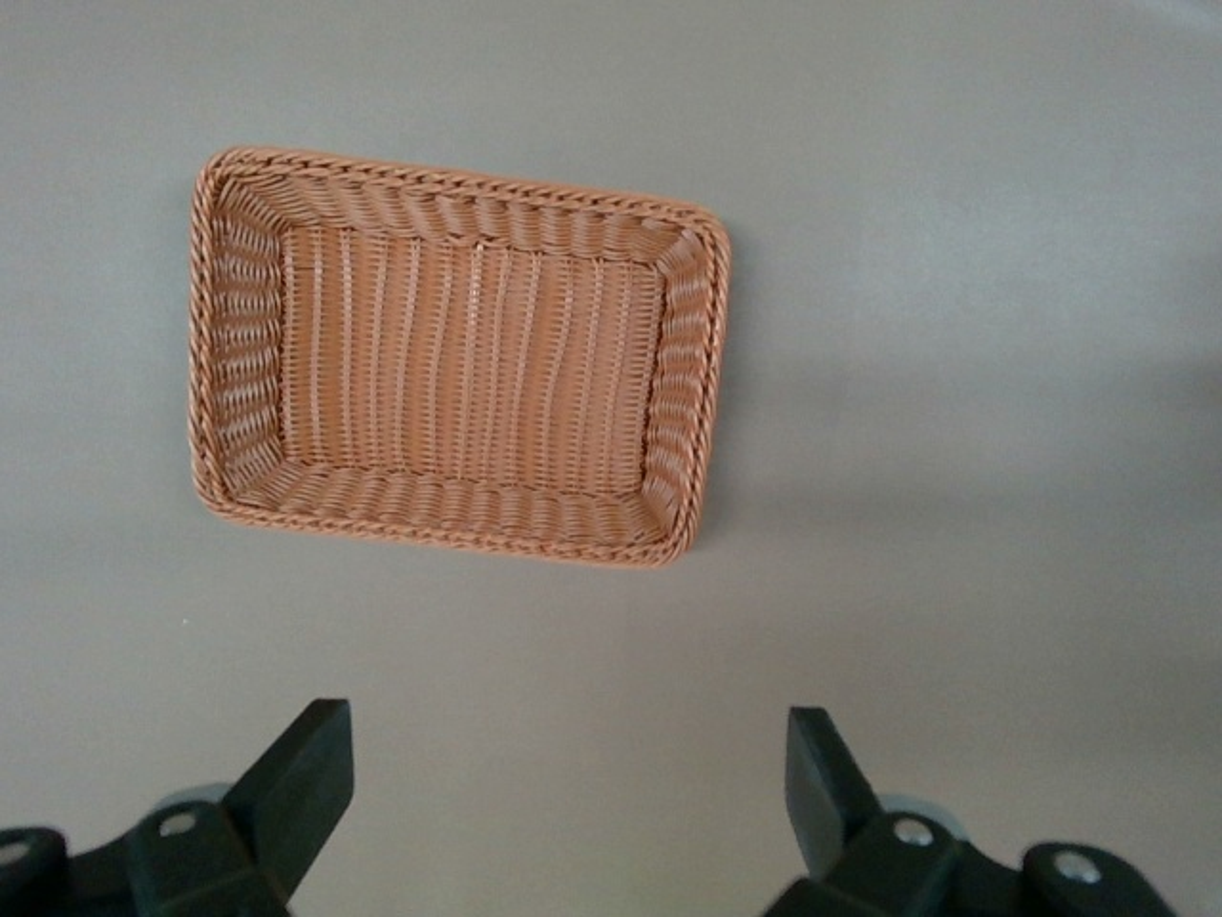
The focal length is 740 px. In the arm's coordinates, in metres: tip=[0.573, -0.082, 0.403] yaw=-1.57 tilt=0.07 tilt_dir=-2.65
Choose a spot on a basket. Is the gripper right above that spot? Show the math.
Basket: pixel (447, 358)
Where the gripper would land: (586, 471)
Offset right in the image ≈ -0.099 m
Offset up in the image ≈ 0.087 m
Image right, in the arm's axes = (cos(yaw), sin(yaw)) = (cos(-1.57), sin(-1.57)) = (0.001, -1.000)
Image up, in the arm's axes = (-sin(yaw), cos(yaw)) = (1.000, 0.001)
Move = offset right × image right + offset up × image up = -0.099 × (0.001, -1.000) + 0.087 × (1.000, 0.001) = (0.087, 0.099) m
New position = tip + move = (0.573, -0.082) + (0.087, 0.099) = (0.660, 0.017) m
Distance to move = √(0.087² + 0.099²) = 0.132 m
Lined up (within 0.02 m)? 0.132 ≥ 0.02, so no
